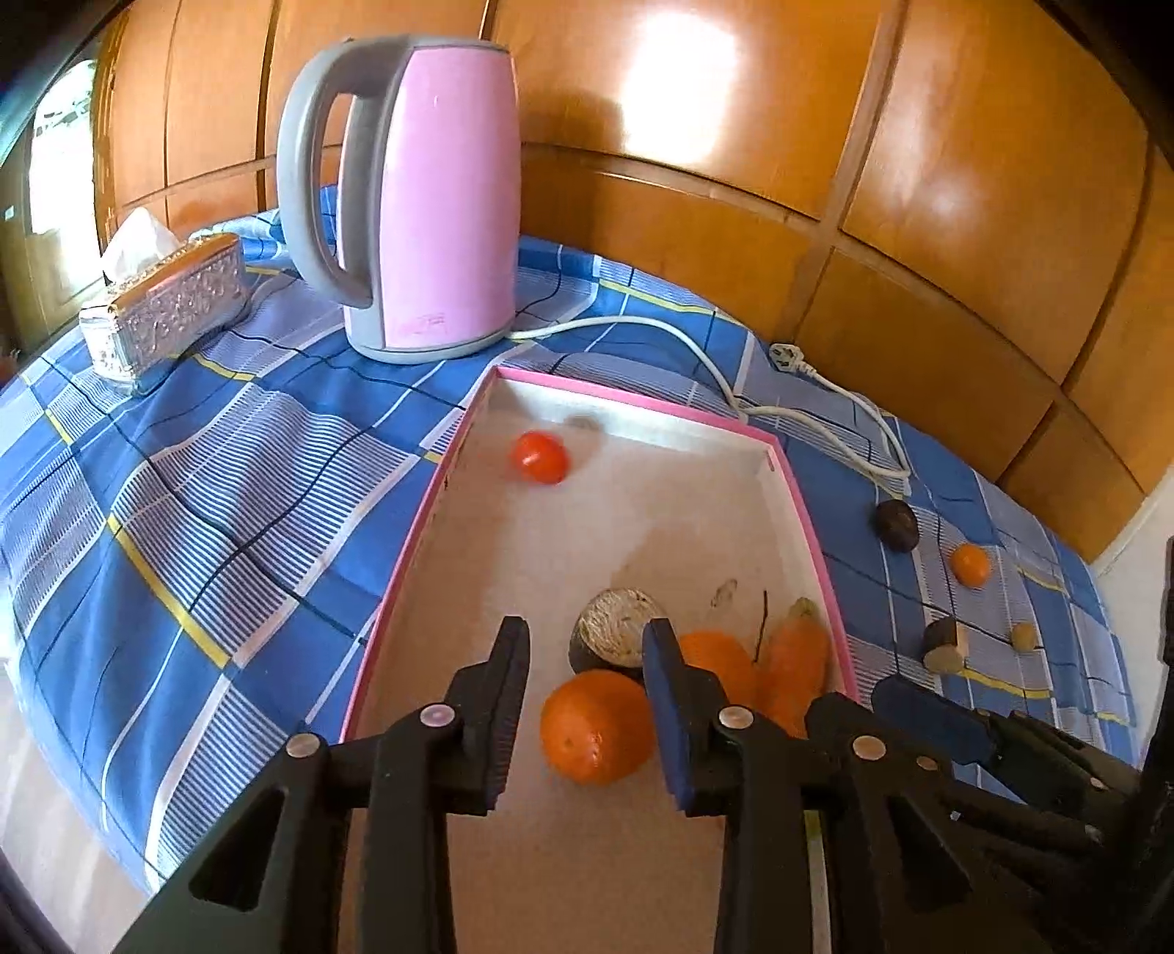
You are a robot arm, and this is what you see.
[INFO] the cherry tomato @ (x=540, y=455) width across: 3 centimetres
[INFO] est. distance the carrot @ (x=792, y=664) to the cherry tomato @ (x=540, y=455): 15 centimetres
